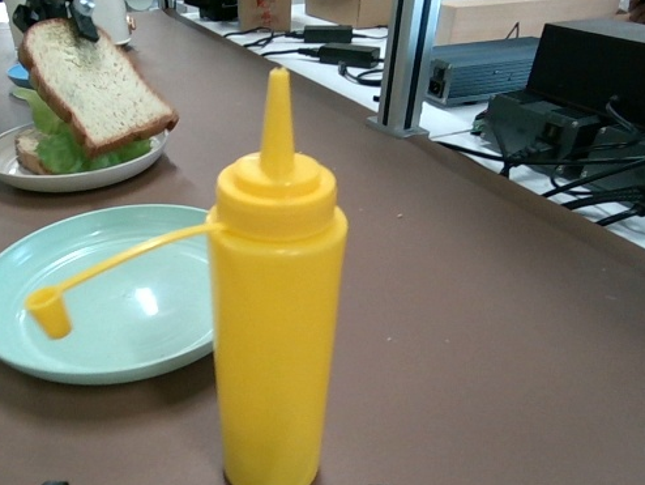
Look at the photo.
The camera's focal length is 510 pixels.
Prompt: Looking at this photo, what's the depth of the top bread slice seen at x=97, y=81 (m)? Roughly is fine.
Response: 0.50

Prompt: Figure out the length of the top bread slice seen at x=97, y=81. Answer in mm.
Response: 145

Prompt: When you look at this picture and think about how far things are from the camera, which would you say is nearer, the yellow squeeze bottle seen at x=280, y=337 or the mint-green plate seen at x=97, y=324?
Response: yellow squeeze bottle

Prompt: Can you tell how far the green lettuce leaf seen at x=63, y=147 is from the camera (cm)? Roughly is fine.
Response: 51

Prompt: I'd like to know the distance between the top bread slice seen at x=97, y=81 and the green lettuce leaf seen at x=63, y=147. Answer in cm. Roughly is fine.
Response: 7

